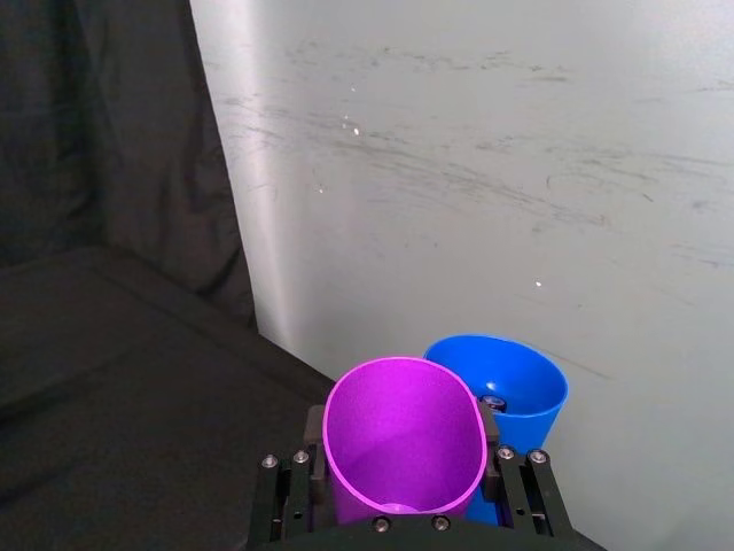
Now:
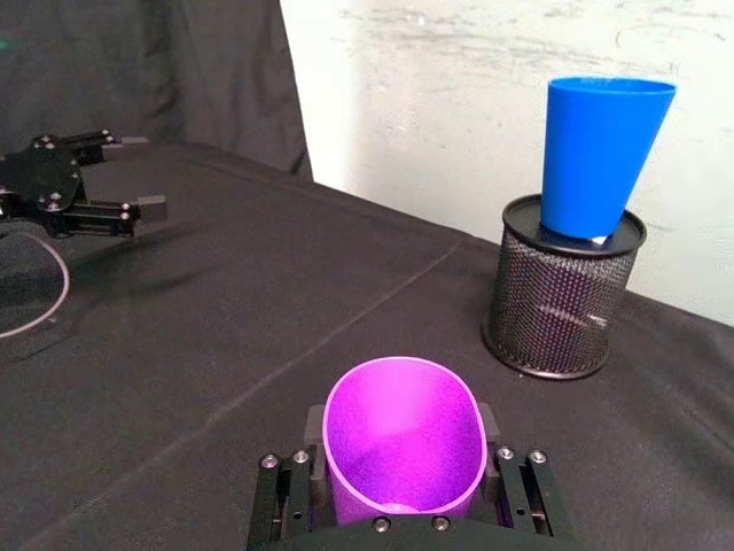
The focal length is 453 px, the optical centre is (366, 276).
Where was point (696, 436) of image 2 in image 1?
out of view
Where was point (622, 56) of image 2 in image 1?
[554, 199]
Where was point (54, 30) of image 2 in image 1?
out of view
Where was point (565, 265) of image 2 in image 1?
out of view
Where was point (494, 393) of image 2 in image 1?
out of view
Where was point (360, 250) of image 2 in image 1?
[251, 437]
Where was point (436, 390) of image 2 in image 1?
moved
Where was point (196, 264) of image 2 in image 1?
[50, 461]
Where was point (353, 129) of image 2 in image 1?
[294, 224]
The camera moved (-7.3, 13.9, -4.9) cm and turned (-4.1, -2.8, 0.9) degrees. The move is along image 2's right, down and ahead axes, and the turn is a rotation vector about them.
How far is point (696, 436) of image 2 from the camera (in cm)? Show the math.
Match in image 1: out of view, so can't triangulate
Depth ≈ 25.8 cm
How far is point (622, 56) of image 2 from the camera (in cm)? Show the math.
Match in image 1: (554, 199)
Lens distortion: small
With the camera's turn undone = (554, 199) rotated by (4.1, 2.8, -0.9) degrees = (582, 160)
Parallax in y = 160 − 56 = 104 px
Pixels from centre = 160 − 276 = -116 px
Depth = (focal length × move down − pixels from centre × move ahead) / parallax = (453 × 13.9 − (-116) × (-4.9)) / 104 = (6296.7 − 568.4) / 104 = 5728.3 / 104 = 55.1 cm
